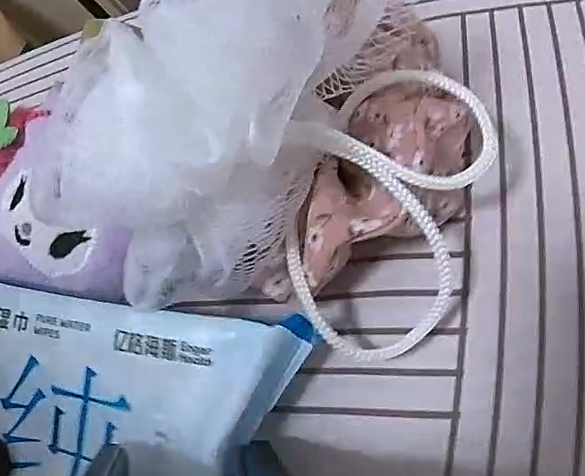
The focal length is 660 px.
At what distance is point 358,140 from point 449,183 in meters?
0.02

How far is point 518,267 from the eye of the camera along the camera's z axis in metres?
0.16

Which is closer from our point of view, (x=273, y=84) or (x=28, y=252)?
(x=273, y=84)

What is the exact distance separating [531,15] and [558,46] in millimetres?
18

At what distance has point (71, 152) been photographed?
0.482 feet

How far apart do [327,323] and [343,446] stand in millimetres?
31

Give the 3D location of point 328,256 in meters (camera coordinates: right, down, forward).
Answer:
(0.008, 0.004, 0.156)

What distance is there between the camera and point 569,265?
15.5cm

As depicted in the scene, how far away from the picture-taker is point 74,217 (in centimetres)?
15.4

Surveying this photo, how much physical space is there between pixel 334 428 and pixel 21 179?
131 millimetres

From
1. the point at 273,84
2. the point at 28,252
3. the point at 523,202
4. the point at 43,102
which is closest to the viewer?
the point at 273,84

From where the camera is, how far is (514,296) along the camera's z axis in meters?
0.16

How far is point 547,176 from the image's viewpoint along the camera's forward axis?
0.557 feet

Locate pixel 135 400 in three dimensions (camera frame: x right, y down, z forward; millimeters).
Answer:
(-36, 37, 147)

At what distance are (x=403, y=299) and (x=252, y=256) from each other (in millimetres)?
41

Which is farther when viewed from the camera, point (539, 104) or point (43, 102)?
point (43, 102)

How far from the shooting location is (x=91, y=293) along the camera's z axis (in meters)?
0.18

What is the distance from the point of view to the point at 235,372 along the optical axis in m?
0.14

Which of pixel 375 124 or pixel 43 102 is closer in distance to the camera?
pixel 375 124

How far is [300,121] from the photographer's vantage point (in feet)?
0.47

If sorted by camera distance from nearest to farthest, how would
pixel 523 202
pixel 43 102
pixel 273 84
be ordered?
pixel 273 84 → pixel 523 202 → pixel 43 102

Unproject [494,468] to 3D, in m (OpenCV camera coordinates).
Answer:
(0.047, 0.050, 0.138)

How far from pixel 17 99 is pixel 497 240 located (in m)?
0.26
